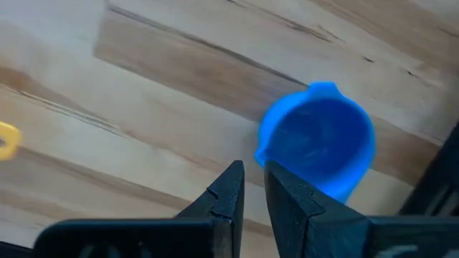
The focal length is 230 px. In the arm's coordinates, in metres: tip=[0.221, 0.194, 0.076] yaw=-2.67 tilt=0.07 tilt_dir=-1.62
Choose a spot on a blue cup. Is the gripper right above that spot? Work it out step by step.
Blue cup: at (319, 143)
Spot straight below the gripper: (243, 120)
Gap right in the picture ≈ 0.064 m
Gap up in the picture ≈ -0.018 m
Picture right, in the arm's axes = (cos(yaw), sin(yaw)) = (cos(-2.67), sin(-2.67)) = (-0.891, -0.454)
Picture up, in the arm's axes = (-sin(yaw), cos(yaw)) = (0.454, -0.891)
Move = gap right * picture right + gap up * picture up = 0.064 * (-0.891, -0.454) + (-0.018) * (0.454, -0.891) = (-0.065, -0.013) m
Goal = tip + move = (0.221, 0.194) + (-0.065, -0.013) = (0.156, 0.181) m
Length of the move = sqrt((-0.065)^2 + (-0.013)^2) = 0.066 m
Lined up (within 0.02 m)? 0.066 >= 0.02, so no
